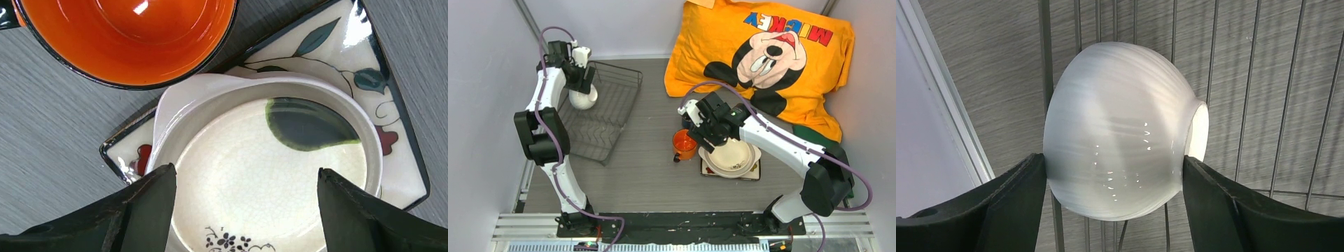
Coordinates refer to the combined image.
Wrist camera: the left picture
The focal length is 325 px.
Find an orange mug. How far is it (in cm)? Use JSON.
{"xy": [122, 3], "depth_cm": 19.8}
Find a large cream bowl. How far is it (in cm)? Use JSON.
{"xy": [266, 185], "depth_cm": 25.0}
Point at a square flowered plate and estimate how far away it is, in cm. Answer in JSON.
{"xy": [374, 78], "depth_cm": 24.2}
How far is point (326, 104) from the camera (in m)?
0.223
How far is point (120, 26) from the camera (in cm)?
20.2
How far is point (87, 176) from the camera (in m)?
0.252
